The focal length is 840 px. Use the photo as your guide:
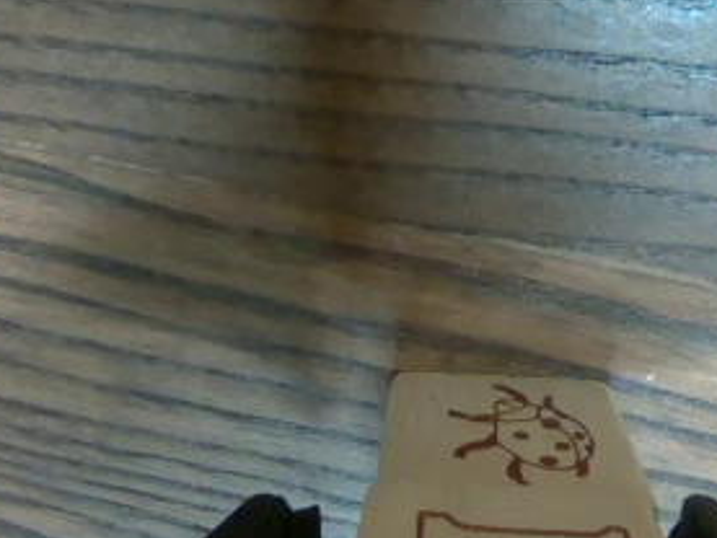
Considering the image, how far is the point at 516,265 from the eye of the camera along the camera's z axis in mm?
109

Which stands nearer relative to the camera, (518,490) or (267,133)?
(518,490)

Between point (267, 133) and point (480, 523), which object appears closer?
point (480, 523)

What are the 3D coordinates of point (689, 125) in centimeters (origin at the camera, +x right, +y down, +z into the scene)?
(4.2, -1.8, 10.2)

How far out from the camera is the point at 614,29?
9.9 centimetres

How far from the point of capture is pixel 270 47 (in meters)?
0.10

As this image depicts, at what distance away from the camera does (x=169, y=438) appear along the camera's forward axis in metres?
0.12

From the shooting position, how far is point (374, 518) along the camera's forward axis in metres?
0.08

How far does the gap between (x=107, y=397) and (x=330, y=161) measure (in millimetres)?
46

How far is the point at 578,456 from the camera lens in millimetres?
93

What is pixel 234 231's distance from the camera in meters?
0.11

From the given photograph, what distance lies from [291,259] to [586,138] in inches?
1.63

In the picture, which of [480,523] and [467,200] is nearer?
[480,523]

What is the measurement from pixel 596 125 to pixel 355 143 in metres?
0.03

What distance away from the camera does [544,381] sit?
112 mm

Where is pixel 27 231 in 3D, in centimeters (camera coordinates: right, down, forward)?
(-4.3, -0.5, 11.6)

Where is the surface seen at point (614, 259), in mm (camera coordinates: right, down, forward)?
(34, -1, 108)

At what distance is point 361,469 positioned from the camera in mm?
121

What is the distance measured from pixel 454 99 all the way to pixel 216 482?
64 millimetres

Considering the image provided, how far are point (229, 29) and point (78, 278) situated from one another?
0.04 meters
